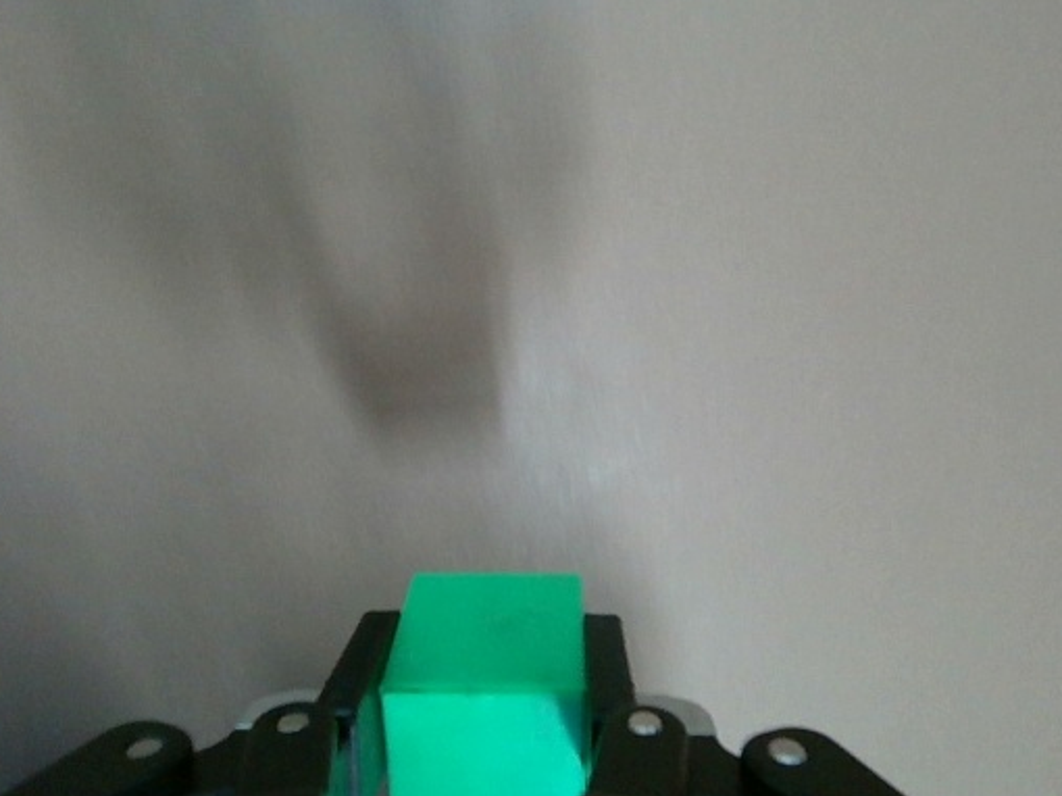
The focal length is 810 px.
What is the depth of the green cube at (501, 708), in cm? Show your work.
Real span ≈ 3.2 cm
Endpoints: (384, 708), (586, 708)
Span in pixels = 586 - 384 = 202 px
Distance = focal length · real span / span in pixels = 810 · 3.2 / 202 = 12.8 cm
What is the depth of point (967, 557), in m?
0.271
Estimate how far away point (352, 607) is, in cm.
25.9
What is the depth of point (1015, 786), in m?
0.308
